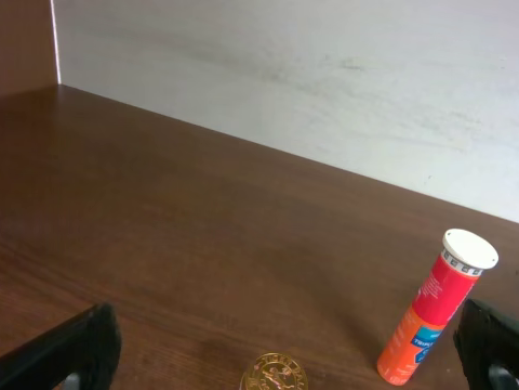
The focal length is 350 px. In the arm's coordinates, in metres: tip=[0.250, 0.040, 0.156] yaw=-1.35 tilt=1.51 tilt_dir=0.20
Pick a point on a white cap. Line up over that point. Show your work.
White cap: pixel (467, 247)
Spot straight below the gripper: below the image
Gap right in the image ≈ 0.119 m
Gap up in the image ≈ 0.105 m
Image right, in the arm's axes = (cos(yaw), sin(yaw)) = (cos(-1.35), sin(-1.35)) = (0.219, -0.976)
Image up, in the arm's axes = (-sin(yaw), cos(yaw)) = (0.976, 0.219)
Move = gap right × image right + gap up × image up = 0.119 × (0.219, -0.976) + 0.105 × (0.976, 0.219) = (0.129, -0.093) m
Target = tip + move = (0.250, 0.040) + (0.129, -0.093) = (0.379, -0.053) m
Length of the move = √(0.129² + (-0.093)²) = 0.159 m
Lined up already (within 0.02 m)? 0.159 ≥ 0.02, so no
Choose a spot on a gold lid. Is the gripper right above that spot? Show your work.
Gold lid: pixel (275, 373)
Spot straight below the gripper: below the image
Gap right in the image ≈ 0.029 m
Gap up in the image ≈ 0.095 m
Image right, in the arm's axes = (cos(yaw), sin(yaw)) = (cos(-1.35), sin(-1.35)) = (0.219, -0.976)
Image up, in the arm's axes = (-sin(yaw), cos(yaw)) = (0.976, 0.219)
Move = gap right × image right + gap up × image up = 0.029 × (0.219, -0.976) + 0.095 × (0.976, 0.219) = (0.099, -0.007) m
Target = tip + move = (0.250, 0.040) + (0.099, -0.007) = (0.349, 0.033) m
Length of the move = √(0.099² + (-0.007)²) = 0.099 m
Lined up (within 0.02 m)? 0.099 ≥ 0.02, so no
